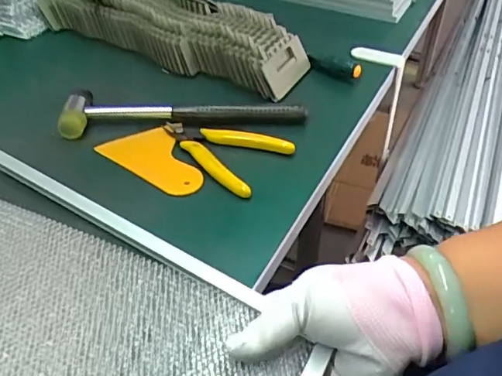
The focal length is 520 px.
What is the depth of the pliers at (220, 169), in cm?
47.4
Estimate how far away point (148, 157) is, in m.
0.463
